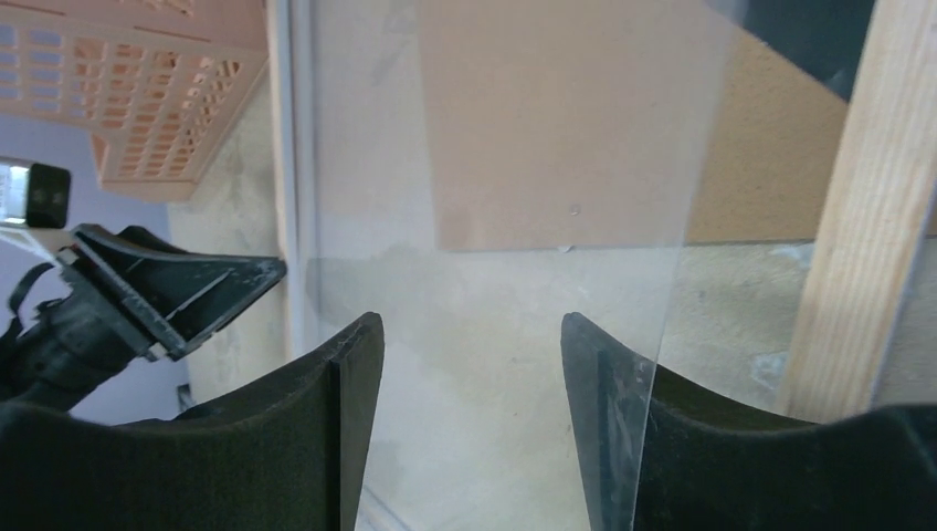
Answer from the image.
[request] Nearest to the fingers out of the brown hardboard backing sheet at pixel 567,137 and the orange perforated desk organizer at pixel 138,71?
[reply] brown hardboard backing sheet
